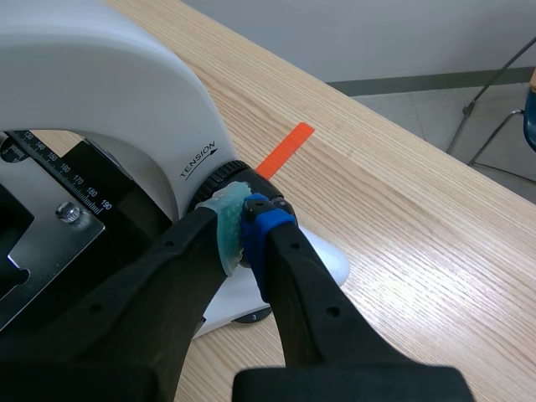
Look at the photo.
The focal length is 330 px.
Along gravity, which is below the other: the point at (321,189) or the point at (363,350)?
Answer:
the point at (321,189)
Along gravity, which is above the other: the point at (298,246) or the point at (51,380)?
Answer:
the point at (51,380)
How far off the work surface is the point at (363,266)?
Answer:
0.0 centimetres
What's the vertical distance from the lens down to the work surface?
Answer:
32.6 centimetres
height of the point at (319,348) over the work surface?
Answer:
26.2 centimetres
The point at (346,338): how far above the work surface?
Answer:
26.0 centimetres
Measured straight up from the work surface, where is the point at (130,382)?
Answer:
27.4 centimetres
